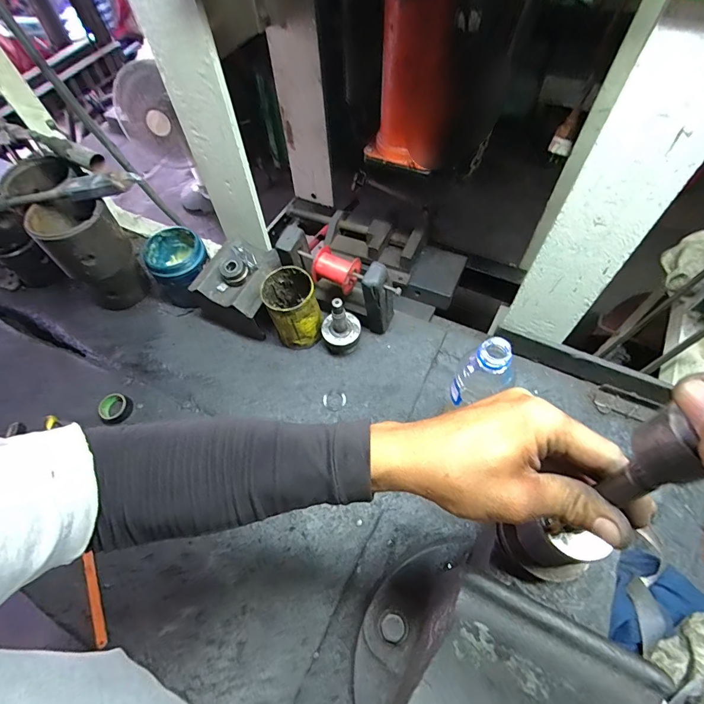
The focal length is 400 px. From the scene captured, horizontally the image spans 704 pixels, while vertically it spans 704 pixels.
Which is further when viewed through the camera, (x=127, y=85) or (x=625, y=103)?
(x=127, y=85)

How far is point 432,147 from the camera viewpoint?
30.77 inches

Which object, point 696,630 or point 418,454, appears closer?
point 418,454

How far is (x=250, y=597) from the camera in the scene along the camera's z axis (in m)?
0.47

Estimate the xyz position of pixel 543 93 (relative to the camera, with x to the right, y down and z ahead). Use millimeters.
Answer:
(966, -1305, 2004)

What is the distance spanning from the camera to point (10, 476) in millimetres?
223

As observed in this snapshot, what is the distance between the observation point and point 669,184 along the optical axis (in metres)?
0.44

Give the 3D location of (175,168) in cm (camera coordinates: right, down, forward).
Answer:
(-107.4, -111.4, 240.7)

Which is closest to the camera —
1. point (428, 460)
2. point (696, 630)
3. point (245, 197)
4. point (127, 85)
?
point (428, 460)

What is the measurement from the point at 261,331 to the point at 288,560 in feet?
1.10

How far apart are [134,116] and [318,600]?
85.21 inches

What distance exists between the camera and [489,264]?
1004 millimetres

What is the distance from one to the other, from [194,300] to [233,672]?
20.48 inches

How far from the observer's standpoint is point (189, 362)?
627 mm

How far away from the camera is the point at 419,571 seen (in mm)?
433

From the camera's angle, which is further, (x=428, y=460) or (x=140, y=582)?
(x=140, y=582)

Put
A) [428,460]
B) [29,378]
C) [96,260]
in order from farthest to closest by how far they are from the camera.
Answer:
[29,378] → [96,260] → [428,460]

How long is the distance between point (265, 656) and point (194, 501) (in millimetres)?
300

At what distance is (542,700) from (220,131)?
0.82 m

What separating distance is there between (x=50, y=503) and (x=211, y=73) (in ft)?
2.06

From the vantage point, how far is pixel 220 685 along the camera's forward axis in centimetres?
42.5

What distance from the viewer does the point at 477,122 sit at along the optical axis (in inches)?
30.52

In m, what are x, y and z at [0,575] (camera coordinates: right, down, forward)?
(-0.187, 0.119, 0.211)
